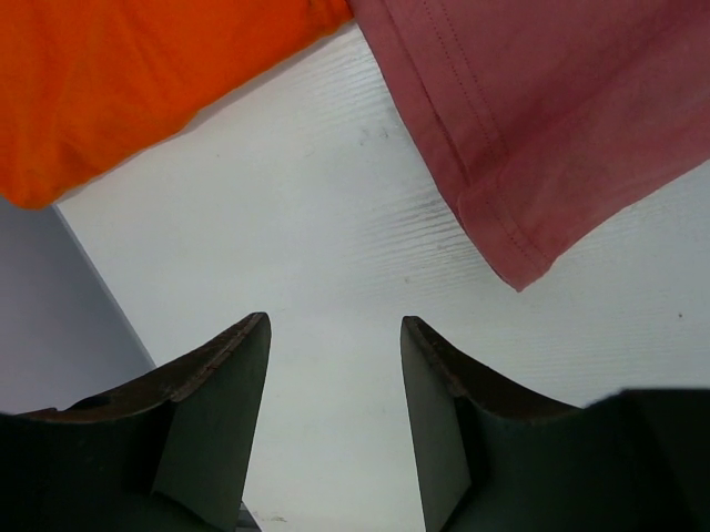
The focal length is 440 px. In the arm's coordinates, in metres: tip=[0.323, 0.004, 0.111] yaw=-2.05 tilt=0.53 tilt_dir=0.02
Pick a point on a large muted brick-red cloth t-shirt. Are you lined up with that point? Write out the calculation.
Large muted brick-red cloth t-shirt: pixel (550, 111)
Going straight down, the gripper lands at: (390, 232)
Gap right in the image ≈ 0.068 m
Gap up in the image ≈ 0.065 m
Image right, in the arm's axes = (cos(yaw), sin(yaw)) = (cos(-2.05), sin(-2.05)) = (-0.461, -0.887)
Image up, in the arm's axes = (-sin(yaw), cos(yaw)) = (0.887, -0.461)
Move = gap right * image right + gap up * image up = 0.068 * (-0.461, -0.887) + 0.065 * (0.887, -0.461) = (0.026, -0.090) m
Goal = tip + move = (0.323, 0.004) + (0.026, -0.090) = (0.349, -0.086) m
Length of the move = sqrt(0.026^2 + (-0.090)^2) = 0.094 m
Lined up (within 0.02 m)? 0.094 >= 0.02, so no
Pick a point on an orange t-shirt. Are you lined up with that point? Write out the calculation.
Orange t-shirt: pixel (104, 77)
Going straight down, the gripper lands at: (390, 232)
Gap right in the image ≈ -0.140 m
Gap up in the image ≈ 0.078 m
Image right, in the arm's axes = (cos(yaw), sin(yaw)) = (cos(-2.05), sin(-2.05)) = (-0.461, -0.887)
Image up, in the arm's axes = (-sin(yaw), cos(yaw)) = (0.887, -0.461)
Move = gap right * image right + gap up * image up = -0.140 * (-0.461, -0.887) + 0.078 * (0.887, -0.461) = (0.134, 0.088) m
Goal = tip + move = (0.323, 0.004) + (0.134, 0.088) = (0.457, 0.092) m
Length of the move = sqrt(0.134^2 + 0.088^2) = 0.160 m
Lined up (within 0.02 m)? 0.160 >= 0.02, so no
